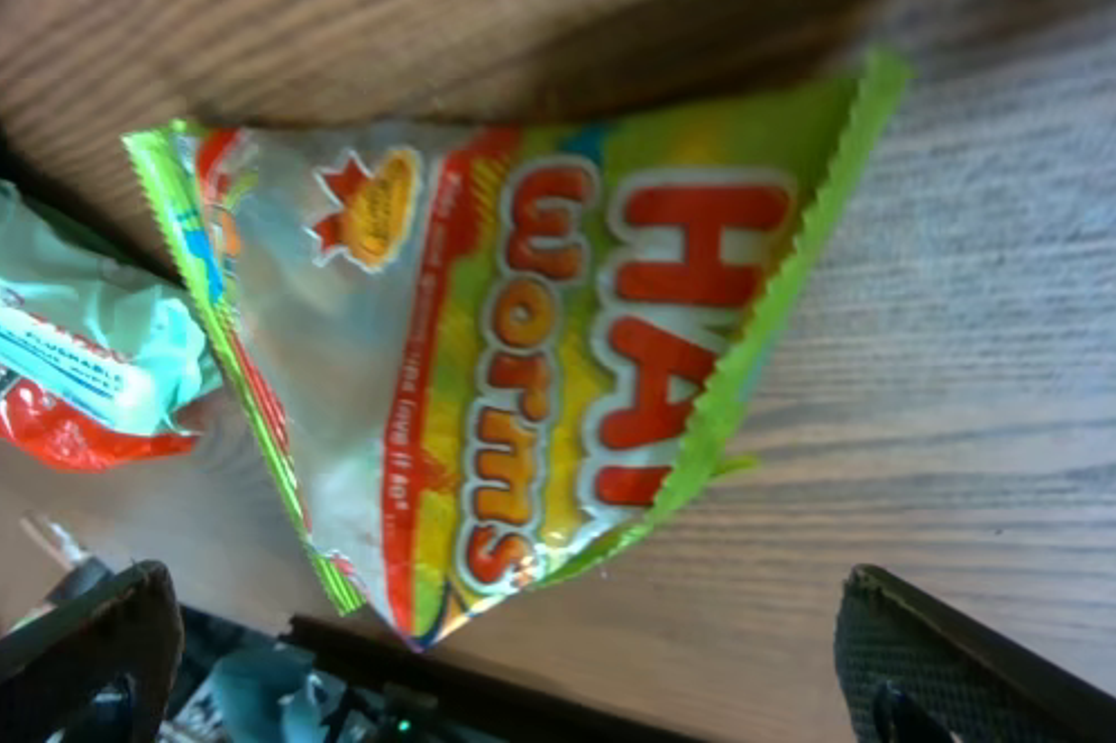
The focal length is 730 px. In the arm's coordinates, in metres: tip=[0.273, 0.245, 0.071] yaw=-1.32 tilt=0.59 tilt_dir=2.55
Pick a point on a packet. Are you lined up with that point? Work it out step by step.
Packet: pixel (492, 295)
Spot straight below the gripper: (565, 482)
Offset right in the picture ≈ -0.022 m
Offset up in the picture ≈ 0.012 m
Picture right, in the arm's axes = (cos(yaw), sin(yaw)) = (cos(-1.32), sin(-1.32)) = (0.248, -0.969)
Picture up, in the arm's axes = (-sin(yaw), cos(yaw)) = (0.969, 0.248)
Move = offset right · picture right + offset up · picture up = -0.022 · (0.248, -0.969) + 0.012 · (0.969, 0.248) = (0.006, 0.024) m
New position = tip + move = (0.273, 0.245) + (0.006, 0.024) = (0.279, 0.269) m
Distance to move = √(0.006² + 0.024²) = 0.025 m
Lined up (within 0.02 m)? 0.025 ≥ 0.02, so no
